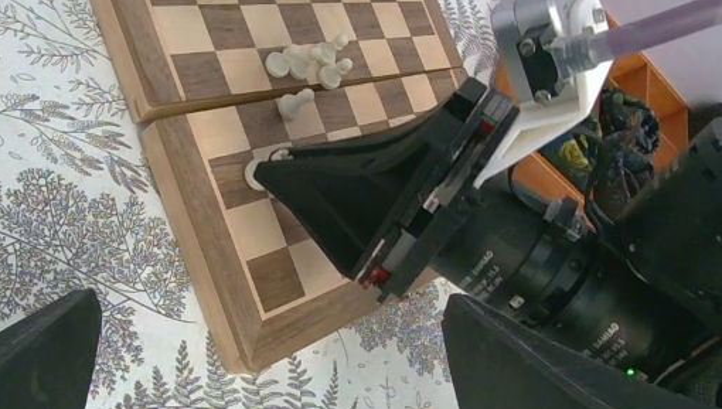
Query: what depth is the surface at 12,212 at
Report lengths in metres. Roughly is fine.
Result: 0.27 m.
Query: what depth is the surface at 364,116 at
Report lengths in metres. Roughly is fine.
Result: 0.42 m.
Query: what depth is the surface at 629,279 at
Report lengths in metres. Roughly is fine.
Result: 0.27 m.
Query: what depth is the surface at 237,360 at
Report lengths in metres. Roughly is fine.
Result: 0.32 m.
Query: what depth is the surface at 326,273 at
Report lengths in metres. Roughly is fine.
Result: 0.36 m.
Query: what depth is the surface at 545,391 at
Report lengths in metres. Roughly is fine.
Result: 0.10 m.
